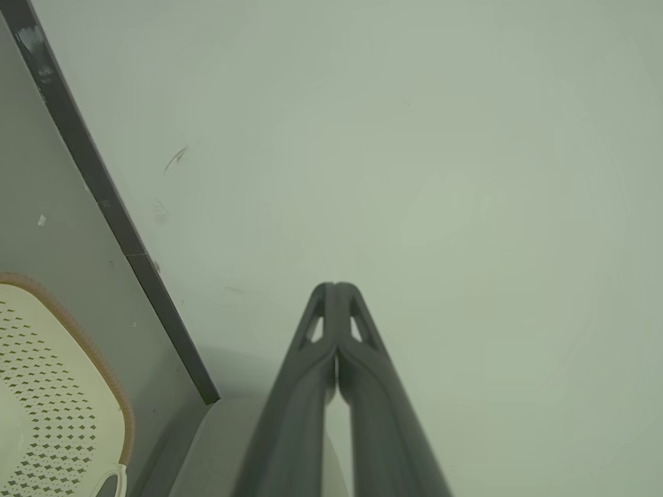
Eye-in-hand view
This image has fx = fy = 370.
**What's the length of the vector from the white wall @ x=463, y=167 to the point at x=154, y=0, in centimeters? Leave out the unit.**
46.2

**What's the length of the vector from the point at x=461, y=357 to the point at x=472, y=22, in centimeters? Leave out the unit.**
56.4

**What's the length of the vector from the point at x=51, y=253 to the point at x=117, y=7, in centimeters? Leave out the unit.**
35.0

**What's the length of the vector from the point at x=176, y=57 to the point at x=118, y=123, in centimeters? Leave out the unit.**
14.3

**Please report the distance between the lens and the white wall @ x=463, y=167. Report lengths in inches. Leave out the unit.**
20.4

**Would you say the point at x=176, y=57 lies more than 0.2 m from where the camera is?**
Yes

